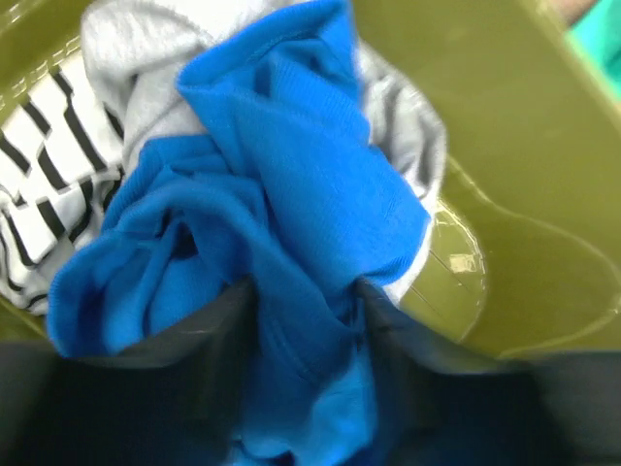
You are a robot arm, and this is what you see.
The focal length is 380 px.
Question: Farther one, the surface at <530, 72> or the surface at <225, 416>?
Answer: surface at <530, 72>

Question: Out of the surface at <190, 73> and the surface at <18, 96>, which one is the farther away?
Answer: surface at <18, 96>

Question: Give me the direct distance from the surface at <530, 72> to the surface at <225, 416>. I need it in m. Leave out the unit.
Answer: 0.190

Question: From this vantage point, how far off is the surface at <181, 243>? I need it in m. Leave out the unit.
Answer: 0.141

Question: Tell me the distance from the viewpoint to the surface at <305, 200>. I need it in m. Leave out the unit.
Answer: 0.126

Question: I'm checking: the surface at <232, 242> further than 0.08 meters from the camera? True or false?
Answer: true

Question: Quick check: how far is the surface at <190, 73> from the surface at <18, 96>? I need it in m. Leave out the unit.
Answer: 0.161

